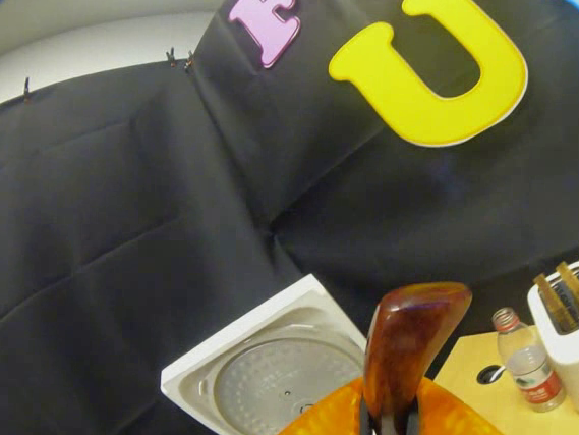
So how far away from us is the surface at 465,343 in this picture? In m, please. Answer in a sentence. From the viewpoint of this photo, the surface at 465,343 is 0.648 metres away.
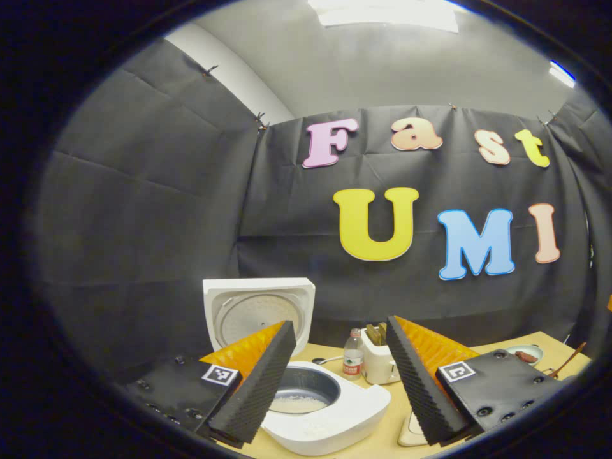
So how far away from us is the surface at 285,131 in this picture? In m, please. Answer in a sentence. From the viewpoint of this photo, the surface at 285,131 is 1.188 metres away.
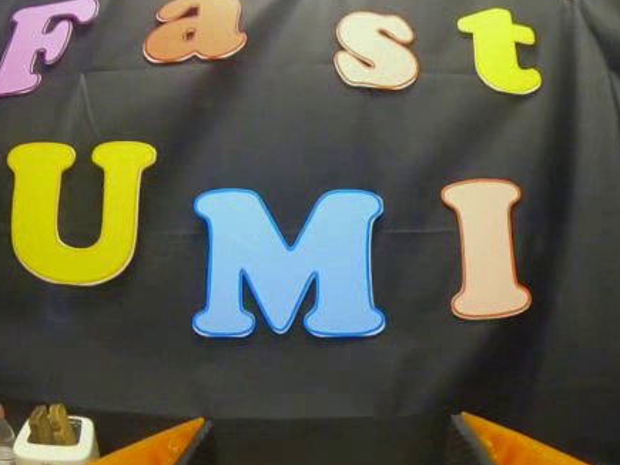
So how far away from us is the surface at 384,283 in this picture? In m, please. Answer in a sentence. From the viewpoint of this photo, the surface at 384,283 is 0.839 metres away.
